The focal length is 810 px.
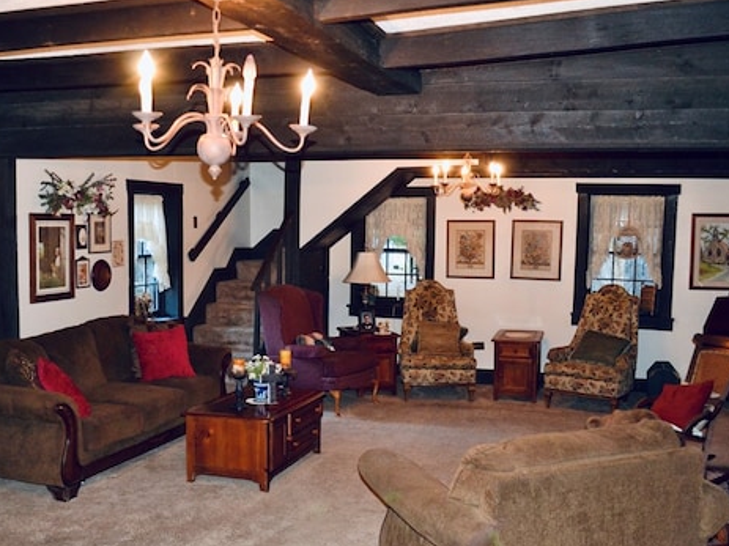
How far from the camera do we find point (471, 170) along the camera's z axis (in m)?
8.10

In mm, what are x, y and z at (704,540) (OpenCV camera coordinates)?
(1404, 1109, 3420)

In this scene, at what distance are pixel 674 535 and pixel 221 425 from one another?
299cm

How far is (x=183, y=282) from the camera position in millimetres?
8675

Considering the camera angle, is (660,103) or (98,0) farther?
(660,103)

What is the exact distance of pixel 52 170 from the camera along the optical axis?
648 cm

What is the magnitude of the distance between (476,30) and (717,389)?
14.7 ft

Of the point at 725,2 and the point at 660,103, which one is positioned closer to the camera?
the point at 725,2

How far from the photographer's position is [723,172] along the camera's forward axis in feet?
26.2

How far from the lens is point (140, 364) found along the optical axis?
21.3 ft

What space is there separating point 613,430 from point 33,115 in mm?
4539

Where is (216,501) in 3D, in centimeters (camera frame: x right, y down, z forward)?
(-94, 146, 506)

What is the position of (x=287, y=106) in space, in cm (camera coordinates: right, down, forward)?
(-50, -107, 516)

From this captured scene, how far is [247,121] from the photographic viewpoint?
2996 millimetres

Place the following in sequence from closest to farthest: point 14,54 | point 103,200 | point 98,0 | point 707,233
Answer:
1. point 98,0
2. point 14,54
3. point 103,200
4. point 707,233

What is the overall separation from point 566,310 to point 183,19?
20.6ft

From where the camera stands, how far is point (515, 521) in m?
2.97

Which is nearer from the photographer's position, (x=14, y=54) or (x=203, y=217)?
(x=14, y=54)

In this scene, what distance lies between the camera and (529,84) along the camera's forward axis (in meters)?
4.69

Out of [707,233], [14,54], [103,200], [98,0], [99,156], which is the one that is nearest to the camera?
[98,0]

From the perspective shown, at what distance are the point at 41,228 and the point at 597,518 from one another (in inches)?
195

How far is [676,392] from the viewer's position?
16.4 feet

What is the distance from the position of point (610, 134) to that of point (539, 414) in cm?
363
